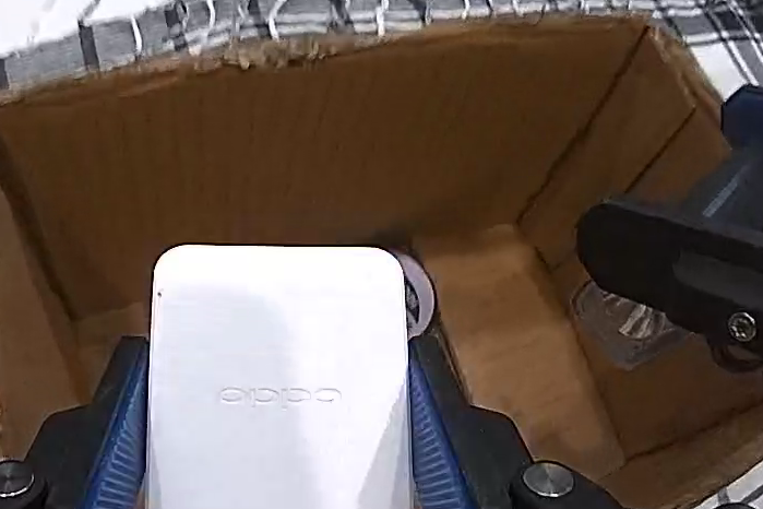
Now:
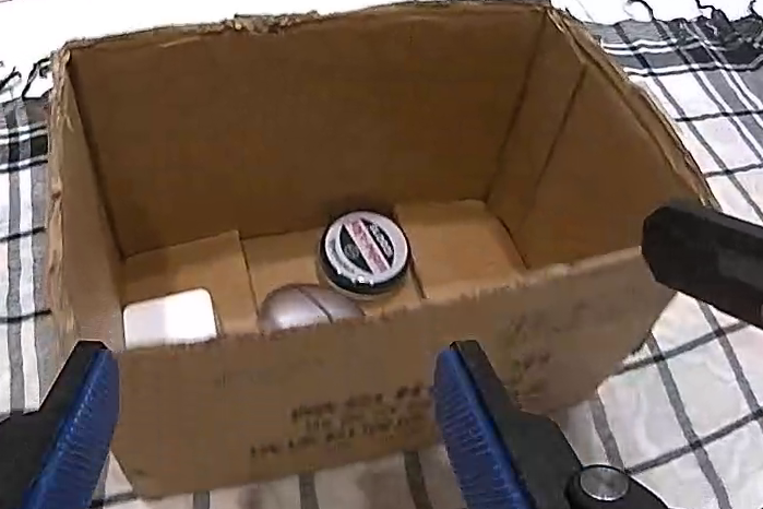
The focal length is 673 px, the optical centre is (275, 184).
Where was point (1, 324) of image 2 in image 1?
out of view
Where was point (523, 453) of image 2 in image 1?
on the gripper
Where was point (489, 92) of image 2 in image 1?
[559, 119]
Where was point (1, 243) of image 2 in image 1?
out of view
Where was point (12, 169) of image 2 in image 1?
out of view
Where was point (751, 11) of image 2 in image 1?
out of view
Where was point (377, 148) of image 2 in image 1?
[410, 185]
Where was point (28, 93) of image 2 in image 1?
out of view
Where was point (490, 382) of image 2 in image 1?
on the gripper
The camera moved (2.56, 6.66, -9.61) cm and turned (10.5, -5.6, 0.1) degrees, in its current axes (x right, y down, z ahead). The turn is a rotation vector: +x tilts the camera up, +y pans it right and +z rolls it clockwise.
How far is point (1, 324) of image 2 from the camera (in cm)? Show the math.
Same point in image 1: out of view, so can't triangulate
Depth ≈ 34.6 cm
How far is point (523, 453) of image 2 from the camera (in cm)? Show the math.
Same point in image 1: it moves with the camera, so can't triangulate
Depth ≈ 8.4 cm
